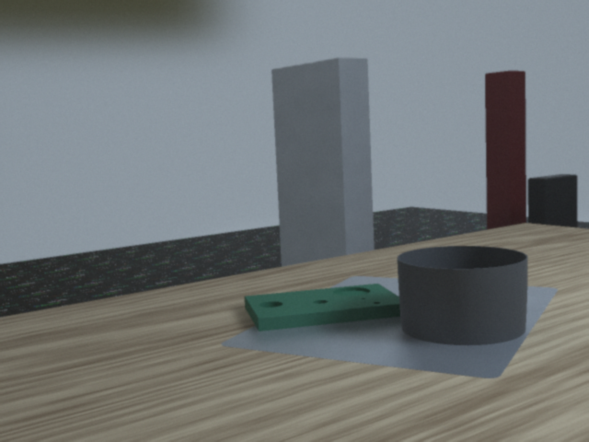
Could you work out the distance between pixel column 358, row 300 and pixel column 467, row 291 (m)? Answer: 0.160
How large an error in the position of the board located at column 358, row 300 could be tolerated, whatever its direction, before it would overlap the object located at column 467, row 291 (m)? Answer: 0.007
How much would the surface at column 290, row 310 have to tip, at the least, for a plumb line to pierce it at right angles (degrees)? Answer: 1
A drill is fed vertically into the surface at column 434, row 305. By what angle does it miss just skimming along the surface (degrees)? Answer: 2
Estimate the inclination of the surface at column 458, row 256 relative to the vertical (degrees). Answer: 1
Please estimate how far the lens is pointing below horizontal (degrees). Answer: 7
